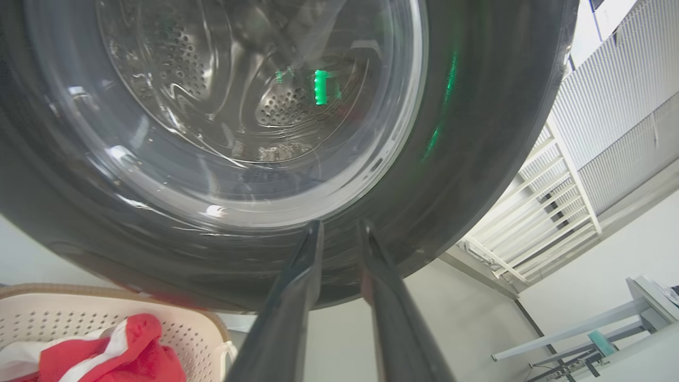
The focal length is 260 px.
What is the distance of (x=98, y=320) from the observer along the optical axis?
30.1cm

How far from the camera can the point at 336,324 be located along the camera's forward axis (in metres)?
0.73

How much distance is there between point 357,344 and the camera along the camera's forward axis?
0.75 m
